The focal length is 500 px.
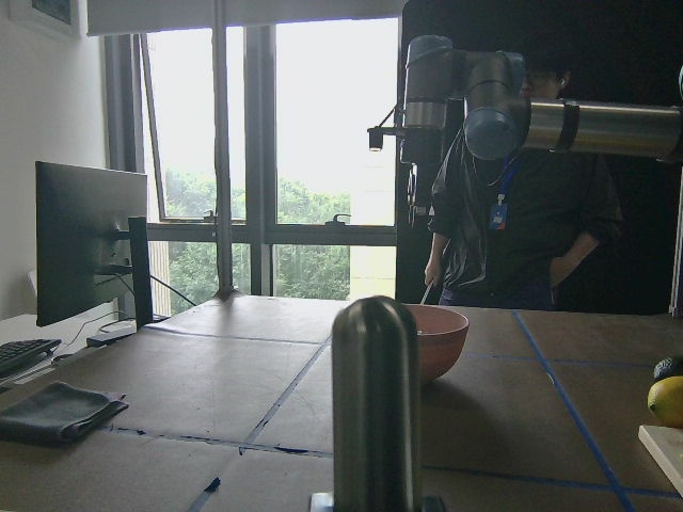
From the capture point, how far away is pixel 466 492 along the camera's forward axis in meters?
0.49

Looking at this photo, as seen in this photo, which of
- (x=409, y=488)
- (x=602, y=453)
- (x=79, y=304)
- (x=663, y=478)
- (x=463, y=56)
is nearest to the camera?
(x=409, y=488)

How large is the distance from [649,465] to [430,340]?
28.1cm

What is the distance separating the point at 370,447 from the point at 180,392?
66.9cm

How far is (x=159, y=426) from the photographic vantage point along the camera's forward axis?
0.62 metres

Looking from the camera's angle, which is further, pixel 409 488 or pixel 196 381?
pixel 196 381

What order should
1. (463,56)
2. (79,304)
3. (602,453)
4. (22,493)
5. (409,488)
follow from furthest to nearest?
1. (79,304)
2. (463,56)
3. (602,453)
4. (22,493)
5. (409,488)

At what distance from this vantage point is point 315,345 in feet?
3.14

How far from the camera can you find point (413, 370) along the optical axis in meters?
0.13

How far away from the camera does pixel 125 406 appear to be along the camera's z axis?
67.3cm

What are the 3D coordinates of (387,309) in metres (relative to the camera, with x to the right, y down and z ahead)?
(0.012, 0.014, 0.133)

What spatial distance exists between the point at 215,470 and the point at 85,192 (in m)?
0.81

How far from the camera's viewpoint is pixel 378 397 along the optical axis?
4.98 inches

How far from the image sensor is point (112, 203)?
1221 mm

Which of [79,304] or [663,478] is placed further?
[79,304]

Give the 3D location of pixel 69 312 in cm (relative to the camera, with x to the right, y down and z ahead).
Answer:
(-57.3, 11.2, 104.5)

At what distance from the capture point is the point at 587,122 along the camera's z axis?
0.72m

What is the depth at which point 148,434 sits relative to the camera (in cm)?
60.0

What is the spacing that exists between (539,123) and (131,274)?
1.06 m

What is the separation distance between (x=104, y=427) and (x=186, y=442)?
0.12 meters

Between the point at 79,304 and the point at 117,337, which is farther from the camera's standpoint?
the point at 117,337

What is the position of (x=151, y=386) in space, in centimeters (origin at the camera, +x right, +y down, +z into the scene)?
(-28.7, 19.3, 74.7)

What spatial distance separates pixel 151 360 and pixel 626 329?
0.99 m
